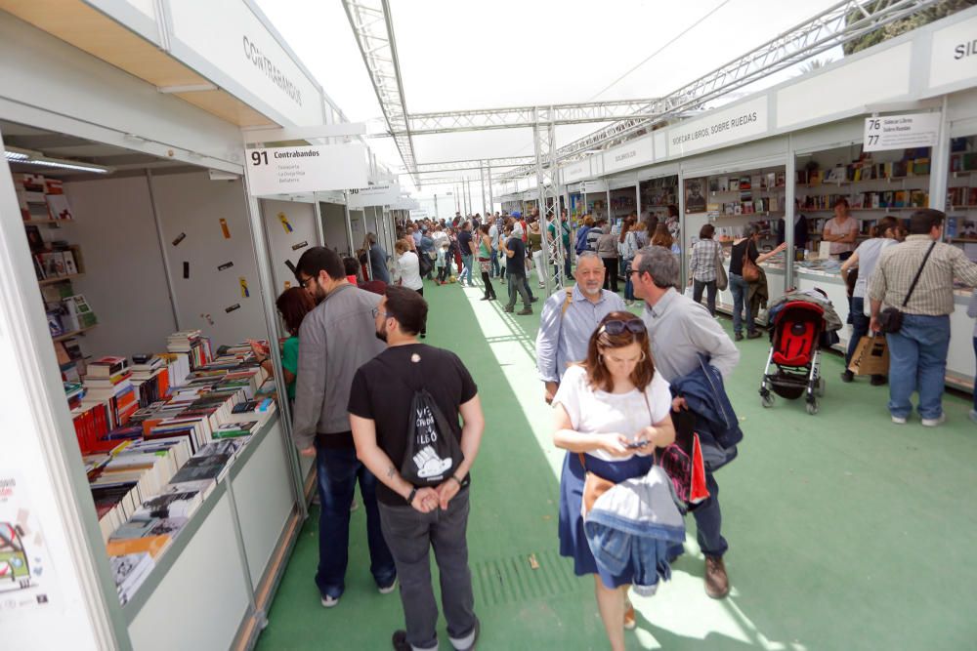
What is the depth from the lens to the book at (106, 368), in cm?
304.9
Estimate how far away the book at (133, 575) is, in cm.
175.4
